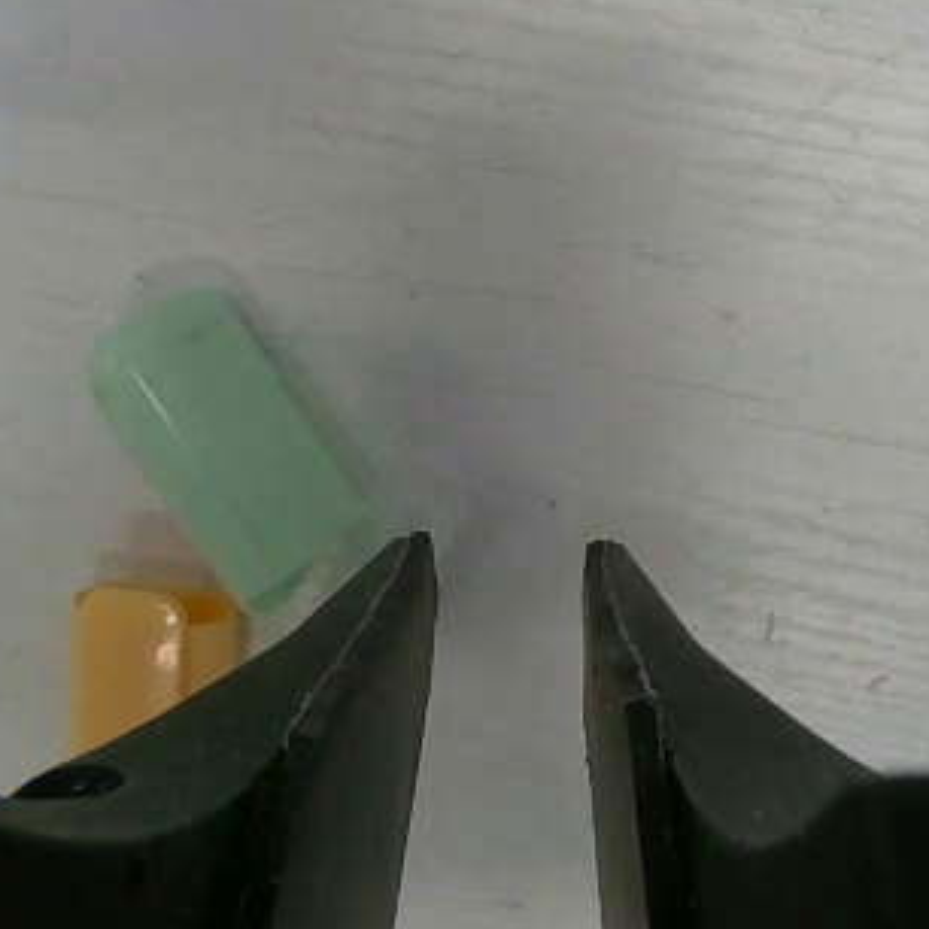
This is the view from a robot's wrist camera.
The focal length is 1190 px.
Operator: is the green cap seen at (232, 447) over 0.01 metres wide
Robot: yes
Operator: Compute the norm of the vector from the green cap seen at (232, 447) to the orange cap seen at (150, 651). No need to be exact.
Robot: That's roughly 3 centimetres.
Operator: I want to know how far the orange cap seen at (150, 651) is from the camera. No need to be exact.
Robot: The camera is 17 centimetres from the orange cap seen at (150, 651).
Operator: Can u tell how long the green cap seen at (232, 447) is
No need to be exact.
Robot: Estimated 4 centimetres.
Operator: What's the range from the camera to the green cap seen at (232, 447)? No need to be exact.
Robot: I'd say 16 centimetres.
